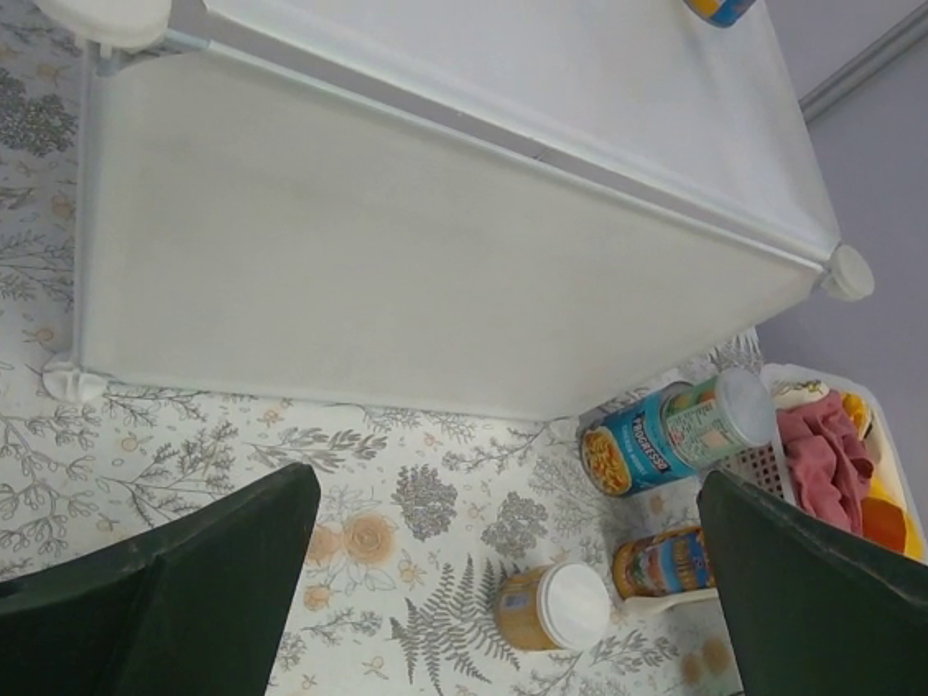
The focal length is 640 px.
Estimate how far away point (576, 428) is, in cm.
64.7
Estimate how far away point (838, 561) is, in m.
0.092
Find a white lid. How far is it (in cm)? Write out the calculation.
Pixel: (573, 596)
Endpoints: (574, 563), (574, 649)
Span in the image = 649 - 563 = 86 px
True span ~ 6.2 cm
Depth = focal length * true span / span in the image = 640 * 6.2 / 86 = 46.1 cm
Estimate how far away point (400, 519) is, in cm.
51.0
